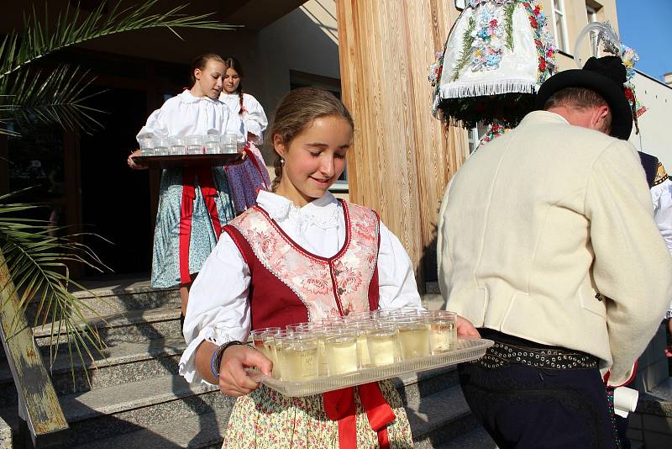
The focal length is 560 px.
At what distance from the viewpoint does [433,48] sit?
5133mm

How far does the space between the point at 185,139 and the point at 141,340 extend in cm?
146

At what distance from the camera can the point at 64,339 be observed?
341 centimetres

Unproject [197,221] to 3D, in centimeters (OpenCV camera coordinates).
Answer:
(-90, -2, 362)

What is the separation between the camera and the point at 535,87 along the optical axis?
9.64 feet

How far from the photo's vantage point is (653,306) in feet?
5.11

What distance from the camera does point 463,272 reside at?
1.88 m

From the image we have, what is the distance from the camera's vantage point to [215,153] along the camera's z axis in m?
3.16

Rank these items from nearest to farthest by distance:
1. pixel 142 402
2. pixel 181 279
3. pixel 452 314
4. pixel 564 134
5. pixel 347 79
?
pixel 452 314 → pixel 564 134 → pixel 142 402 → pixel 181 279 → pixel 347 79

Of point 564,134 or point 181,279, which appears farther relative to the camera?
point 181,279

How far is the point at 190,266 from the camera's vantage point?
3.53 meters

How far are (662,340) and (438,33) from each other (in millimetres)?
3255

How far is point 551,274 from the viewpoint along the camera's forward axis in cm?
162

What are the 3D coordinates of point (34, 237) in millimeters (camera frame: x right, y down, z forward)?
(-1154, 50, 2125)

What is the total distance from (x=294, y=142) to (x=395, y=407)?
804 millimetres

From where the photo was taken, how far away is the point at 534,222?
5.39ft

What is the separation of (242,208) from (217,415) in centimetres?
146

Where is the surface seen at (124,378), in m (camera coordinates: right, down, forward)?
(-1.24, 0.90, 3.26)

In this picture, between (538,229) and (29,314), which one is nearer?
(538,229)

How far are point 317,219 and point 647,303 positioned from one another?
96 centimetres

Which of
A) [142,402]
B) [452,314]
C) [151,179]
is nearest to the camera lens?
[452,314]

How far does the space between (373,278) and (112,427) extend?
1.89 m

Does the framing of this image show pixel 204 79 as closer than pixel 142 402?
No
